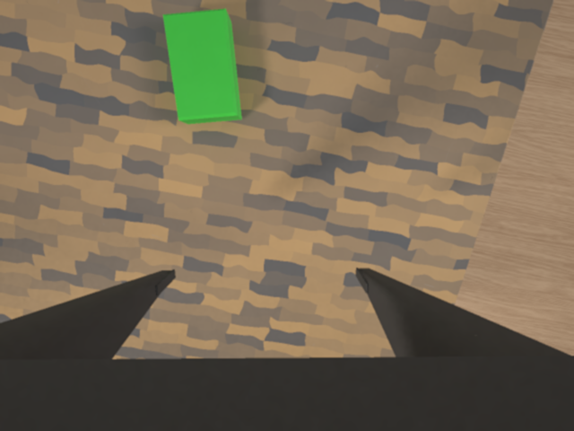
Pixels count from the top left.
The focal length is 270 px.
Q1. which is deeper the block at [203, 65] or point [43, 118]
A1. point [43, 118]

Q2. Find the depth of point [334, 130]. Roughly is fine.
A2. around 16 cm

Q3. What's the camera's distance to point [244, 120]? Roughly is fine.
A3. around 16 cm

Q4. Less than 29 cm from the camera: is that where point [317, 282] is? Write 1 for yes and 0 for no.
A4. 1

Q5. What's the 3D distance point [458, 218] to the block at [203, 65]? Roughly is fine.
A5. around 18 cm

